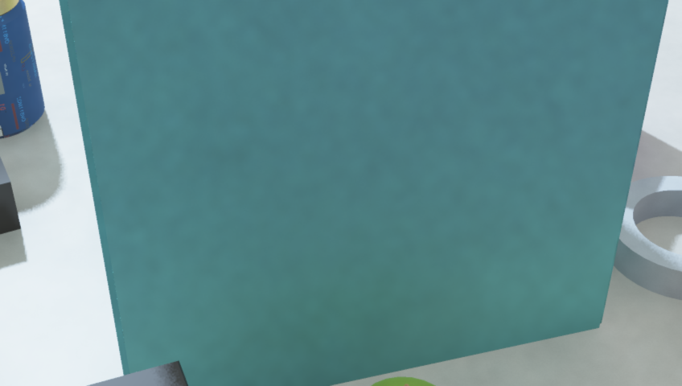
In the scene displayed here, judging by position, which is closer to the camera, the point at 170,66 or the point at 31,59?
the point at 170,66

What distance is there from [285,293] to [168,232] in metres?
0.08

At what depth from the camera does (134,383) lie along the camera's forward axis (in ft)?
1.22

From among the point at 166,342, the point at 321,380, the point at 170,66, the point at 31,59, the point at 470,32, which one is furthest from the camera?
the point at 31,59

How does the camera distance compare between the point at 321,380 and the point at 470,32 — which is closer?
the point at 470,32

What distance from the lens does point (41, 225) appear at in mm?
759

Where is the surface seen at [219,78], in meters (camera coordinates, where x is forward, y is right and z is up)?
(0.489, -0.057, 0.054)

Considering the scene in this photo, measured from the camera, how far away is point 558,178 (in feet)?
1.93

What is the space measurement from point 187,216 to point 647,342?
12.41 inches

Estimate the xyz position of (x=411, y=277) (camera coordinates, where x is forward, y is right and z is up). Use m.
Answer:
(0.600, 0.040, -0.048)

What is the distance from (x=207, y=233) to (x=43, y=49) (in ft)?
1.65

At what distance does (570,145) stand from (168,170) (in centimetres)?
22.2

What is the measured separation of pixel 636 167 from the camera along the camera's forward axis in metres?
0.82

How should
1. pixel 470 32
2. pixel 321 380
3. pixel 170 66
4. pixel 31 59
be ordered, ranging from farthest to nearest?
1. pixel 31 59
2. pixel 321 380
3. pixel 470 32
4. pixel 170 66

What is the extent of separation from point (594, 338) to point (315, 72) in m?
0.28

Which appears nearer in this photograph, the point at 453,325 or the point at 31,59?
the point at 453,325

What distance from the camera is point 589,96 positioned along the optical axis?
559mm

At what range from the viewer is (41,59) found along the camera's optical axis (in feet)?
3.14

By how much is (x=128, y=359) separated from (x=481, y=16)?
0.871 feet

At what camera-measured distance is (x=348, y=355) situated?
2.044 feet

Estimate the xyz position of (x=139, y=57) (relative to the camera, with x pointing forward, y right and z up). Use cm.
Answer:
(47.1, -9.1, 6.1)

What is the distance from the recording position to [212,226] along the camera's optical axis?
538 millimetres

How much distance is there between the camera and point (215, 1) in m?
0.47
